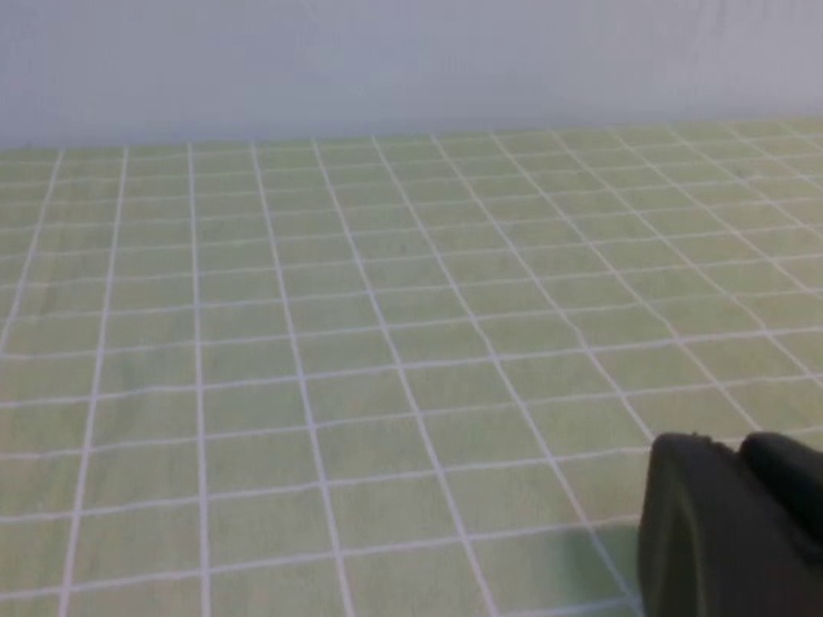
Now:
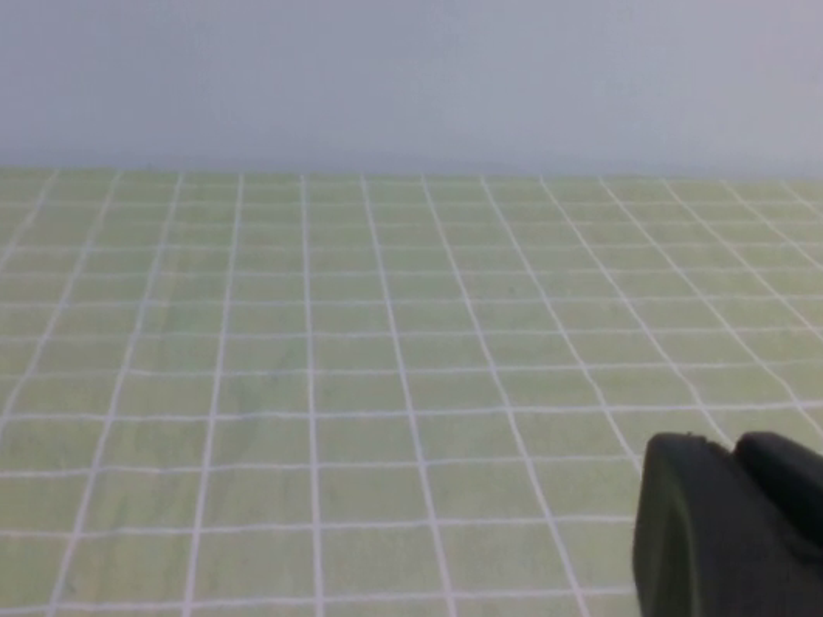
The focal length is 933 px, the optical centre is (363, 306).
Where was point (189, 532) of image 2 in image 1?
[69, 515]
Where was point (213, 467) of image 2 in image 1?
[94, 447]
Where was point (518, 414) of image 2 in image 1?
[409, 370]
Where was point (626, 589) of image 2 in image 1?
[514, 532]
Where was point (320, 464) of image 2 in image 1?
[207, 435]
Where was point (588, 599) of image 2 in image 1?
[475, 544]
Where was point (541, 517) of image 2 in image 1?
[431, 469]
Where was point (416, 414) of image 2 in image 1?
[306, 378]
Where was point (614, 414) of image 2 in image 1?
[503, 363]
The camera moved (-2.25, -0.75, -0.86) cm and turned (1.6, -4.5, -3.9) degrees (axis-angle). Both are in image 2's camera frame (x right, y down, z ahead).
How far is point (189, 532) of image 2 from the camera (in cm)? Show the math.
In image 1: (69, 515)
Lens distortion: small
Corrected for the turn = (69, 515) rotated by (-1.6, 4.5, 3.9) degrees = (132, 520)
Shift in x = 132 - 189 = -57 px
Pixels from centre = 132 - 363 = -231 px
Depth = (focal length × move right - pixels from centre × move ahead) / shift = (933 × (-2.25) - (-231) × (-0.86)) / (-57) = (-2099.25 - 198.66) / (-57) = -2297.91 / (-57) = 40.3 cm
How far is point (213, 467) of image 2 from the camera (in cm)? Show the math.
In image 1: (94, 447)
Lens distortion: small
Corrected for the turn = (94, 447) rotated by (-1.6, 4.5, 3.9) degrees = (161, 455)
Shift in x = 161 - 213 = -52 px
Pixels from centre = 161 - 363 = -202 px
Depth = (focal length × move right - pixels from centre × move ahead) / shift = (933 × (-2.25) - (-202) × (-0.86)) / (-52) = (-2099.25 - 173.72) / (-52) = -2272.97 / (-52) = 43.7 cm
